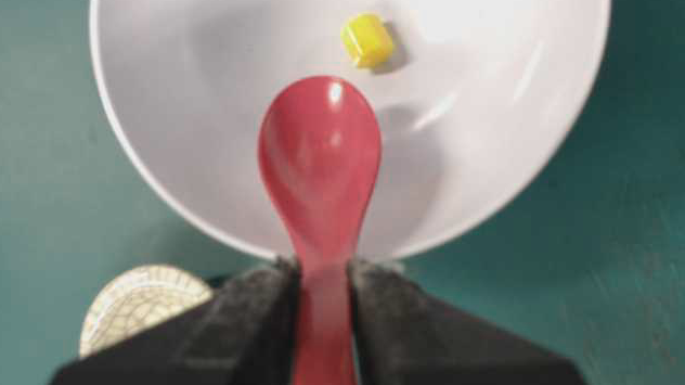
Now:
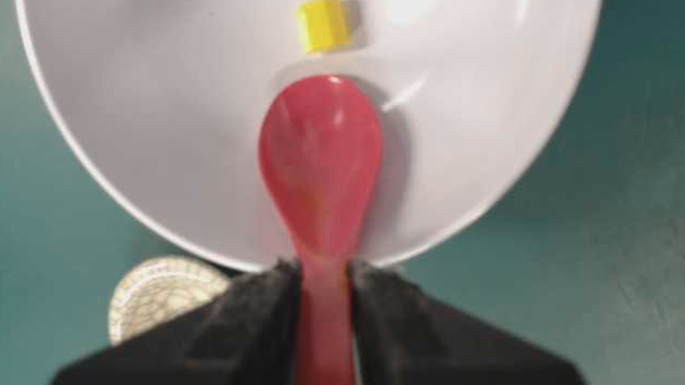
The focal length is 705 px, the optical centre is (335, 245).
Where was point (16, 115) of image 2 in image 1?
[40, 129]
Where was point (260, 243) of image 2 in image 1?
[269, 226]
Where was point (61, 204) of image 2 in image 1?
[58, 220]
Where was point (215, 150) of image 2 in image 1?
[236, 155]
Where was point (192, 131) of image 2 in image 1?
[218, 135]
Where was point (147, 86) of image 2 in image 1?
[187, 89]
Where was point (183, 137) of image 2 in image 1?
[210, 137]
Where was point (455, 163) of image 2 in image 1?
[460, 182]
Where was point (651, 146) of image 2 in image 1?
[627, 229]
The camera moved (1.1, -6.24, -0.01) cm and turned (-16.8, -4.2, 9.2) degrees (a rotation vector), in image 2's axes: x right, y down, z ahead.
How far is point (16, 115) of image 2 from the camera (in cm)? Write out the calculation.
Same point in image 1: (40, 129)
Lens distortion: small
Corrected for the turn = (40, 129) rotated by (16.8, 4.2, -9.2) degrees = (44, -43)
Parallax in y = -43 - 115 = -158 px
Pixels from centre = -43 - 245 = -288 px
Depth = (focal length * move down - pixels from centre * move ahead) / parallax = (705 * (-6.24) - (-288) * (-0.01)) / (-158) = (-4399.2 - 2.88) / (-158) = -4402.08 / (-158) = 27.9 cm
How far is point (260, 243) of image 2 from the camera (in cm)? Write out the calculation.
Same point in image 1: (269, 226)
Lens distortion: small
Corrected for the turn = (269, 226) rotated by (16.8, 4.2, -9.2) degrees = (300, 20)
Parallax in y = 20 - 243 = -223 px
Pixels from centre = 20 - 245 = -225 px
Depth = (focal length * move down - pixels from centre * move ahead) / parallax = (705 * (-6.24) - (-225) * (-0.01)) / (-223) = (-4399.2 - 2.25) / (-223) = -4401.45 / (-223) = 19.7 cm
